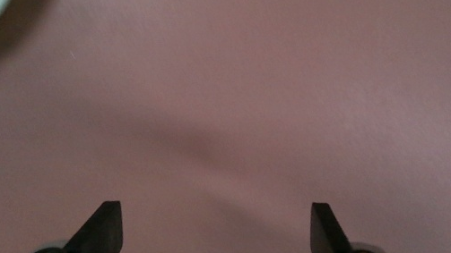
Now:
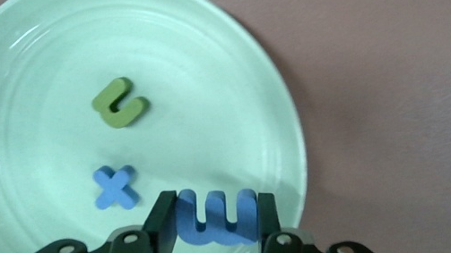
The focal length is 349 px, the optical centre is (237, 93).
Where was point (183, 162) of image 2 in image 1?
out of view
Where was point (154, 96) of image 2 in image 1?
out of view
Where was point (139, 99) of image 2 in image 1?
out of view
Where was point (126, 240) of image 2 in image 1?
on the gripper
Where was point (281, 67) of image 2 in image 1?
out of view
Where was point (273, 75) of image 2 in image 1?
out of view
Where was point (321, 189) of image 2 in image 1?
out of view
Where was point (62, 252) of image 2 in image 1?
on the gripper
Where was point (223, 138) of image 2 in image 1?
out of view
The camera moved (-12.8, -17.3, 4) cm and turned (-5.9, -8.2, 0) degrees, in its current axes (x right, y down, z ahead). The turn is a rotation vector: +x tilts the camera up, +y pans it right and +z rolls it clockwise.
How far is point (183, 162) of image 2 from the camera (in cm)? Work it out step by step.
In image 1: out of view, so can't triangulate
Estimated depth ≈ 19.8 cm
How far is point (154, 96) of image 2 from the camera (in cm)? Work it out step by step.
In image 1: out of view, so can't triangulate
Estimated depth ≈ 19.4 cm
